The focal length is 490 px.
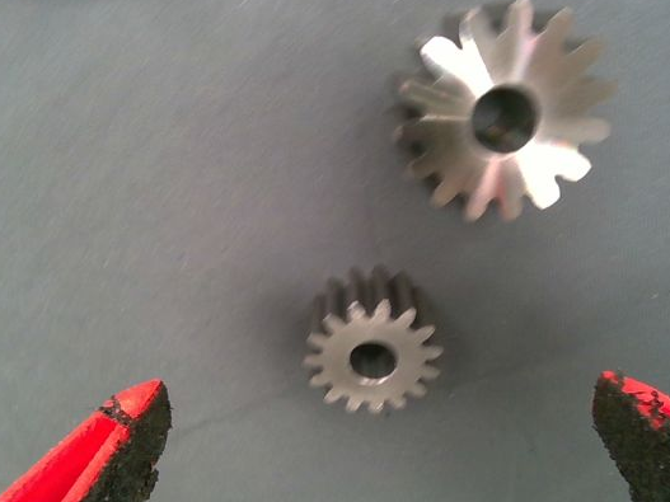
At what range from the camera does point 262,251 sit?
0.164m

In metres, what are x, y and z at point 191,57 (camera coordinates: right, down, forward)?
(-0.041, -0.055, 0.140)

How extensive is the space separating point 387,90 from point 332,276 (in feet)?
0.206

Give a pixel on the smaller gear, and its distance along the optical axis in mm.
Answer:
(373, 341), 161 mm

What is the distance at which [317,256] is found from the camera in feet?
0.541

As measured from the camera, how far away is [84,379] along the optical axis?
0.615 ft

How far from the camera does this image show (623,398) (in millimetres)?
88

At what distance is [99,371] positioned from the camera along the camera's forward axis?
0.610ft

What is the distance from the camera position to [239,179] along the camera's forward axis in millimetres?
155

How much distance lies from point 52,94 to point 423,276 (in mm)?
128

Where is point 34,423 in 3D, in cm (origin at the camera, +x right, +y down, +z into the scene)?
(-12.3, 7.1, 19.8)

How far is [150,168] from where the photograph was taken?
0.504 feet

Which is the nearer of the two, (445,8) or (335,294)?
(445,8)

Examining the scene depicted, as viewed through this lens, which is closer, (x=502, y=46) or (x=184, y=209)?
(x=502, y=46)

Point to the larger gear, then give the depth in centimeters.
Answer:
(505, 106), 12.0 centimeters

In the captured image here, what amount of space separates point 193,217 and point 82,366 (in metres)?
0.079

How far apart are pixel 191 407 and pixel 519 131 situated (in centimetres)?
15.5

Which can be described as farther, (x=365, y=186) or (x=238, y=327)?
(x=238, y=327)

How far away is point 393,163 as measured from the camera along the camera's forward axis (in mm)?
151
